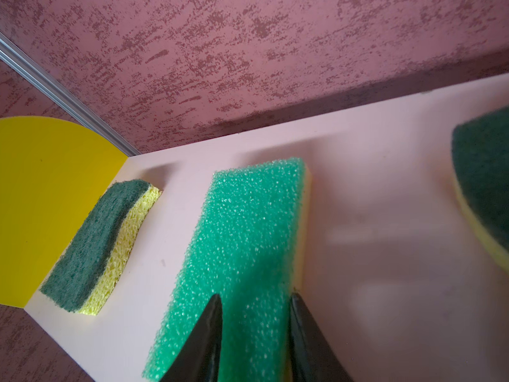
offset fingertips→the bright green sponge seen at <244, 252>, gripper frame, all three axes
Reply in plain English. Answer: 3 mm to the left, 9 mm up and 23 mm forward, gripper frame.
